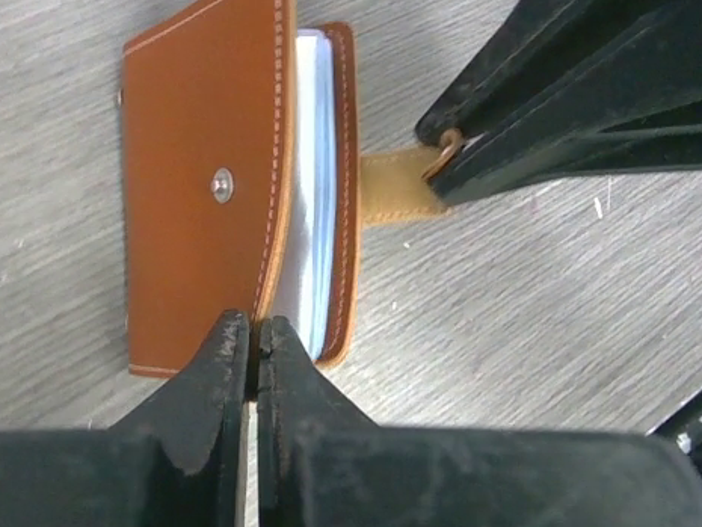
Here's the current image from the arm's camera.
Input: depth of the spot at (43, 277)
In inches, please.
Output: About 8 inches.
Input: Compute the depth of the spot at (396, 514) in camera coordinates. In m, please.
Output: About 0.03 metres.
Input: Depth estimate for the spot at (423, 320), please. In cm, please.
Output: About 25 centimetres.
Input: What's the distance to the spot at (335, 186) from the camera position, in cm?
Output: About 17 centimetres.
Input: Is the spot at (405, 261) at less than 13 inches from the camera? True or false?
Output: True.
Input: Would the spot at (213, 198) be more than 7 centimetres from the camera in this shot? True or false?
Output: True.
